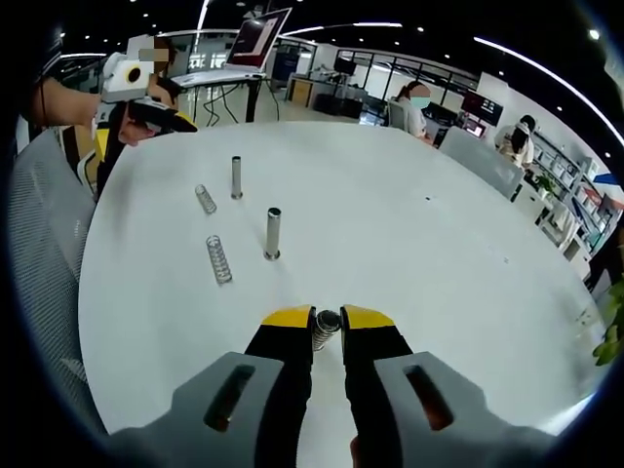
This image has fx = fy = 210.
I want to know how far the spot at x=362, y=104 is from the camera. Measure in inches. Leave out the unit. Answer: 174.5
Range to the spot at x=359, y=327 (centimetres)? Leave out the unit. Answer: 8.5
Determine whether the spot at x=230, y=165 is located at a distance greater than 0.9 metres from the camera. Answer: Nope
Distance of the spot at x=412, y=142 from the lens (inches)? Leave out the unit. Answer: 35.6
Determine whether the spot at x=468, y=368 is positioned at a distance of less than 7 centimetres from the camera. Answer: Nope
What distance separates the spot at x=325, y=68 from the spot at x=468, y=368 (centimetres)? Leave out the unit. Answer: 605.6
